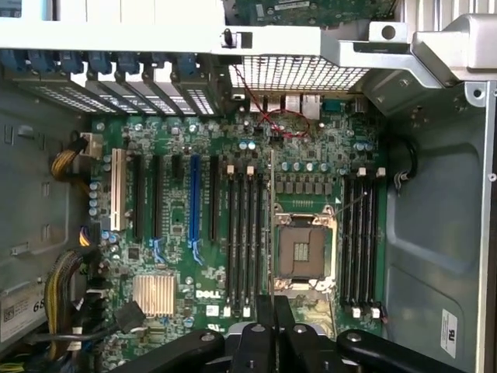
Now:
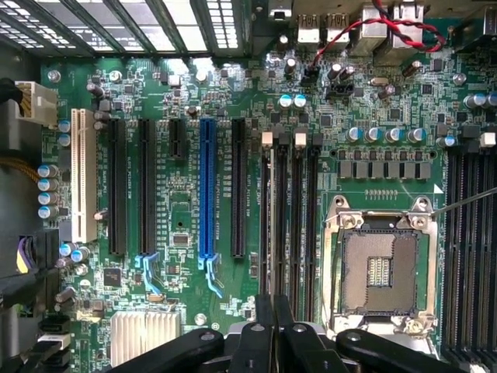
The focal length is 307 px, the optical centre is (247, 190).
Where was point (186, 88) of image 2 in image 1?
[182, 135]
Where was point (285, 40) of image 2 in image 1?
[242, 109]
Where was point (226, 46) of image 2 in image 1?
[206, 112]
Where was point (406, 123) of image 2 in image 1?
[318, 159]
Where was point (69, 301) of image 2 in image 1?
[106, 268]
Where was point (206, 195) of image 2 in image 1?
[193, 202]
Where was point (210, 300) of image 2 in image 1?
[195, 268]
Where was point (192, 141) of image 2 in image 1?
[186, 168]
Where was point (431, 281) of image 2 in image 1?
[333, 258]
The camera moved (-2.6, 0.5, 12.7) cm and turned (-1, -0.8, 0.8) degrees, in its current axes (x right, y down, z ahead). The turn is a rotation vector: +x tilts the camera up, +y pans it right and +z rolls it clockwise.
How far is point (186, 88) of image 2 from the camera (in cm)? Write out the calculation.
Match in image 1: (182, 135)
Lens distortion: small
Corrected for the turn = (182, 135) rotated by (1, 0.8, -0.8) degrees = (185, 131)
Parallax in y = 131 - 88 = 43 px
Pixels from centre = 131 - 190 = -59 px
Depth = (focal length * move down - pixels from centre * move ahead) / parallax = (307 * 0.5 - (-59) * 12.7) / 43 = (153.5 - (-749.3)) / 43 = 902.8 / 43 = 21.0 cm
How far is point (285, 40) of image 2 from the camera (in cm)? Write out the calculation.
Match in image 1: (242, 109)
Lens distortion: small
Corrected for the turn = (242, 109) rotated by (1, 0.8, -0.8) degrees = (245, 103)
Parallax in y = 103 - 40 = 63 px
Pixels from centre = 103 - 190 = -87 px
Depth = (focal length * move down - pixels from centre * move ahead) / parallax = (307 * 0.5 - (-87) * 12.7) / 63 = (153.5 - (-1104.9)) / 63 = 1258.4 / 63 = 20.0 cm
